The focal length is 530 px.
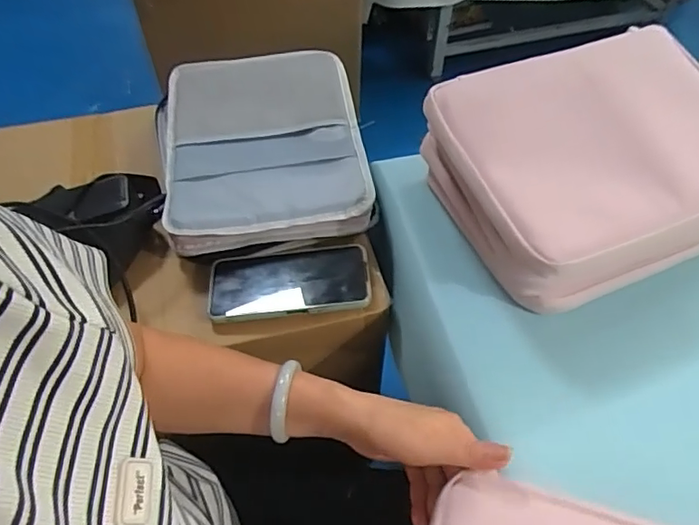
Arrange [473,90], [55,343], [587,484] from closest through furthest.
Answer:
1. [55,343]
2. [587,484]
3. [473,90]

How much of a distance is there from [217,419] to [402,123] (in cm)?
141.9

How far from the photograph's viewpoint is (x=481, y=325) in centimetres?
50.6

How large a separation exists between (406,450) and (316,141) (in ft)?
1.170

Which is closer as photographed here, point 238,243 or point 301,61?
point 238,243

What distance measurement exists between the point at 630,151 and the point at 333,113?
31.8 cm

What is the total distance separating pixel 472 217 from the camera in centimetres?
51.6

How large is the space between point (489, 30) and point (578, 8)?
323mm

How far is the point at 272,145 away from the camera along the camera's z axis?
0.607 metres

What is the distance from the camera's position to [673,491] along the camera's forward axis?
426 mm

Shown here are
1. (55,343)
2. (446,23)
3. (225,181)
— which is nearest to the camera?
(55,343)

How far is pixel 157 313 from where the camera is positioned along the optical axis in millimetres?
545

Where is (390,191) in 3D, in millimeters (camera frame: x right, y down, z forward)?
(47, -81, 606)

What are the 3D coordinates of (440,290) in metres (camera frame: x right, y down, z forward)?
(0.089, 0.027, 0.520)

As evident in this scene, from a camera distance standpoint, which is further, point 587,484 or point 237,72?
point 237,72

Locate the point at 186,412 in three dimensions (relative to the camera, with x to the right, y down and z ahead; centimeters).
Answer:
(-13.2, 12.1, 43.3)

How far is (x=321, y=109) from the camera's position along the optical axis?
24.62 inches

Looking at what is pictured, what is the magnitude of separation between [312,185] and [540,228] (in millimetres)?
243

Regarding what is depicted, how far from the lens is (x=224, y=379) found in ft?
1.397

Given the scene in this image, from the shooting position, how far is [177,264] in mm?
574

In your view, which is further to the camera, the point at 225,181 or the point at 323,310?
the point at 225,181

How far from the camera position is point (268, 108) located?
24.91 inches

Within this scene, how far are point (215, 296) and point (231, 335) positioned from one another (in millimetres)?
42
